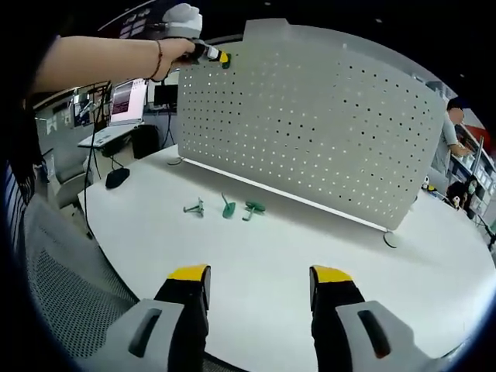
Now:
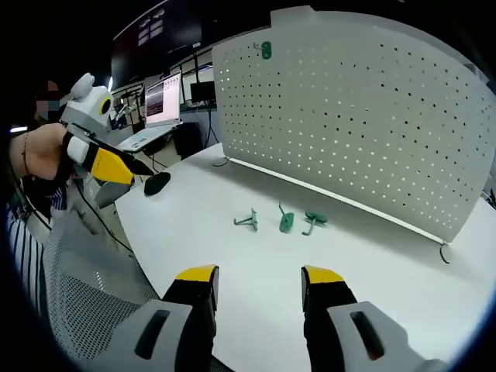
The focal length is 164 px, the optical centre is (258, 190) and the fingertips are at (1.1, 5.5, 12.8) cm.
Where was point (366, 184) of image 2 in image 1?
[311, 181]
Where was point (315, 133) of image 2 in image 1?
[267, 138]
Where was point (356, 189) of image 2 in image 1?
[303, 187]
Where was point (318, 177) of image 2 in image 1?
[269, 176]
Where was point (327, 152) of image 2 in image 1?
[278, 154]
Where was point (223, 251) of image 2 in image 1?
[175, 237]
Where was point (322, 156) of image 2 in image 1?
[273, 158]
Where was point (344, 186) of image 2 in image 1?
[292, 184]
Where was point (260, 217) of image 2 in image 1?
[206, 206]
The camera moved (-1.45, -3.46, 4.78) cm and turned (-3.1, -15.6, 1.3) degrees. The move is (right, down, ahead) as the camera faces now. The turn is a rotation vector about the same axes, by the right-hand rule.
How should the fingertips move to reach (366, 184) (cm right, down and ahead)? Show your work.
Same point in image 1: (311, 181)
Lens distortion: too large to triangulate
Depth ≈ 28.1 cm
Right of the camera ≈ 22.1 cm
Down from the camera ≈ -1.3 cm
Offset = (right, down, depth) - fingertips = (22.1, -1.3, 28.1) - (1.1, 5.5, 12.8) = (21.0, -6.8, 15.3) cm
Between the fingers? no
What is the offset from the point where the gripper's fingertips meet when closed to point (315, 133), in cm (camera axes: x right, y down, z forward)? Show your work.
Same point in image 1: (267, 138)
Lens distortion: too large to triangulate
Depth ≈ 30.5 cm
Right of the camera ≈ 11.5 cm
Down from the camera ≈ -11.6 cm
Offset = (right, down, depth) - fingertips = (11.5, -11.6, 30.5) - (1.1, 5.5, 12.8) = (10.4, -17.1, 17.7) cm
Between the fingers? no
